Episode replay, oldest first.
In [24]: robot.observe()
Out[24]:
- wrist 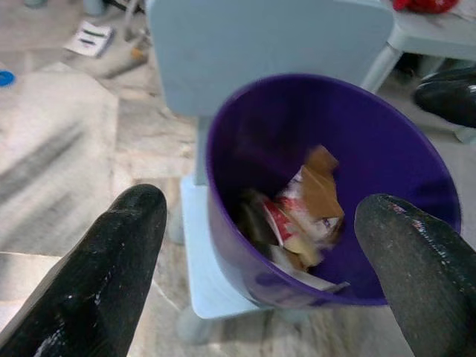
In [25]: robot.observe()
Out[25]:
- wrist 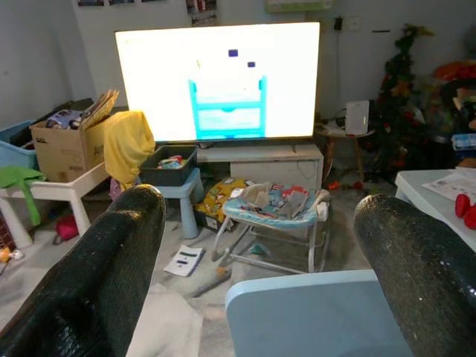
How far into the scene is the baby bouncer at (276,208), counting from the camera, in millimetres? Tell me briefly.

Somewhere near 1467 millimetres.

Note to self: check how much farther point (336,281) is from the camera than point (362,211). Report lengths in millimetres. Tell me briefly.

Approximately 310 millimetres.

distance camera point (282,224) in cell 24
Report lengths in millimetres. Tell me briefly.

About 509 millimetres from the camera.

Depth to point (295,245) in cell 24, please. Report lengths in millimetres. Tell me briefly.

Estimated at 499 millimetres.

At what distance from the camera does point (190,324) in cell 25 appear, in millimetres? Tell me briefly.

I'd say 1097 millimetres.

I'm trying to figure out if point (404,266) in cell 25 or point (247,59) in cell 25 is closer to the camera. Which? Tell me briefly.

Point (404,266) in cell 25, it seems.

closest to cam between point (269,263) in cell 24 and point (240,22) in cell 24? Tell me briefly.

Point (269,263) in cell 24 is closest.

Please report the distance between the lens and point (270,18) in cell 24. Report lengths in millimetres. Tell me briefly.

Maybe 387 millimetres.

